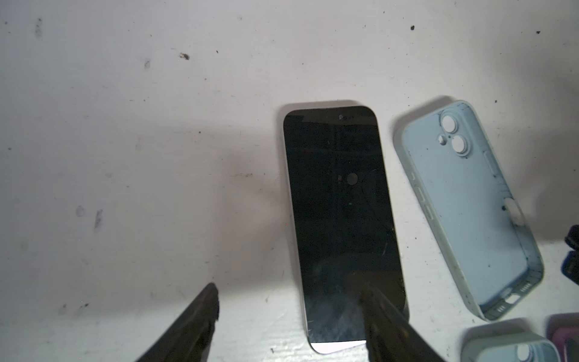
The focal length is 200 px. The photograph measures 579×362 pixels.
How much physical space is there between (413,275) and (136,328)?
179 mm

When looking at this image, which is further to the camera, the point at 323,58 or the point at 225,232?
the point at 323,58

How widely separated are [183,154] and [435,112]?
0.653 feet

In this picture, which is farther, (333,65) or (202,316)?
(333,65)

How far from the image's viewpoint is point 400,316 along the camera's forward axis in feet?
0.235

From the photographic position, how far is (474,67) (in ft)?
0.620

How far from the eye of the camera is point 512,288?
0.534ft

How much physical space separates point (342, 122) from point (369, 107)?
0.032 meters

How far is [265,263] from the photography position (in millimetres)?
131

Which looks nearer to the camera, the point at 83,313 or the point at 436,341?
the point at 83,313

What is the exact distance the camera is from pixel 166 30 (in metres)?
0.139

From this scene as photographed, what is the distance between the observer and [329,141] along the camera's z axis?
0.473ft

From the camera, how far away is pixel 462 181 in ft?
0.551

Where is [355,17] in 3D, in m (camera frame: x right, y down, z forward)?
(0.057, -0.125, 0.171)

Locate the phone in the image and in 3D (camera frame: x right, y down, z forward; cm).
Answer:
[341, 219], at (3.6, 2.7, 13.7)

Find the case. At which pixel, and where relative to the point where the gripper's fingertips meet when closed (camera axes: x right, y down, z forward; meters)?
(466, 207), offset (0.146, -0.028, 0.071)

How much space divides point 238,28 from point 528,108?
10.78 inches

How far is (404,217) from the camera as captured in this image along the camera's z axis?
0.502ft

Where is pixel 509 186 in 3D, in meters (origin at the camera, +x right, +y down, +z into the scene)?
(0.189, 0.008, 0.174)
